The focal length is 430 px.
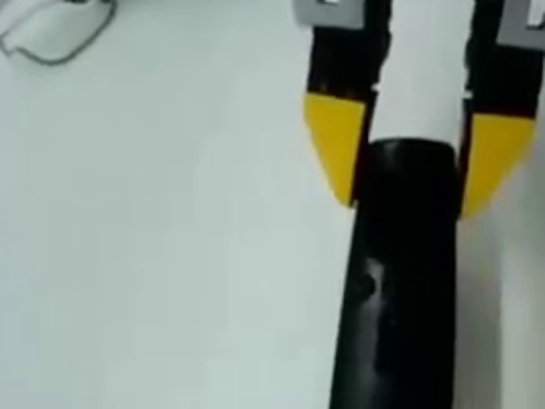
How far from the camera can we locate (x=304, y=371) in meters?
0.196

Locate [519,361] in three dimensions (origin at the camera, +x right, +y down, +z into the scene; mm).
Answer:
(111, 73, 166)

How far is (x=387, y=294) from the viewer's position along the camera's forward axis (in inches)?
5.03

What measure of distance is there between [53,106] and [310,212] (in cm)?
32.5

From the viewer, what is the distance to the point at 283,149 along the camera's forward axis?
0.280 metres

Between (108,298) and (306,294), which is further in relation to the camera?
(108,298)

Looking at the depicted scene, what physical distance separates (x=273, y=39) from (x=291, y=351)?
26.5 cm

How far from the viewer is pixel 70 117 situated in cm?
38.6

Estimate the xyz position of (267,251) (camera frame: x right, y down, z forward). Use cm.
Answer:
(-0.3, 2.6, 23.9)

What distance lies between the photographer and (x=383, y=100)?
28.4 cm

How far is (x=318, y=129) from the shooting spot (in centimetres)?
15.4

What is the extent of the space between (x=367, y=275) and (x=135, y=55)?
1.223 ft

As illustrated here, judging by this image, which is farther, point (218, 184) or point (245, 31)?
point (245, 31)

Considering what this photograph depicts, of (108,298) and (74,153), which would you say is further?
(74,153)

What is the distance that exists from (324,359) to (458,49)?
0.248 meters

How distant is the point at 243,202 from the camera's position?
264 mm

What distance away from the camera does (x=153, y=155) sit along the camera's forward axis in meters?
0.313

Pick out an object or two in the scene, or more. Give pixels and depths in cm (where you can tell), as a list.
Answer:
- looped thin cable [64, 33]
- white table [84, 320]: 24.9 cm
- long black remote control [387, 320]: 12.3 cm
